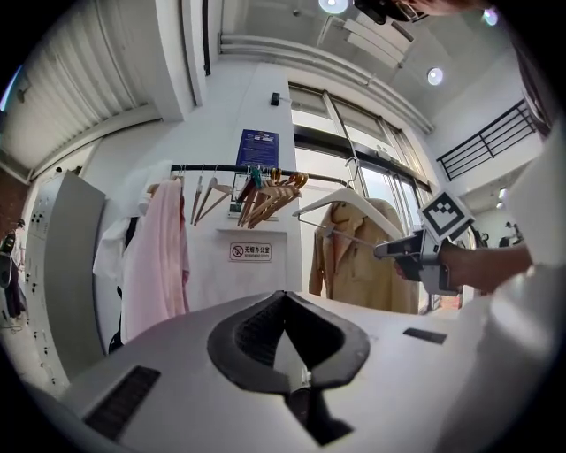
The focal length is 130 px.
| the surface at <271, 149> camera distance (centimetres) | 96 |
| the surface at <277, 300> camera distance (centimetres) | 9 |
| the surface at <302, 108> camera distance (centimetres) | 198 |
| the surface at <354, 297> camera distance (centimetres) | 43 |
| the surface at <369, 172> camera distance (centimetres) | 190 |
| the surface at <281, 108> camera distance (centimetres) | 117 |
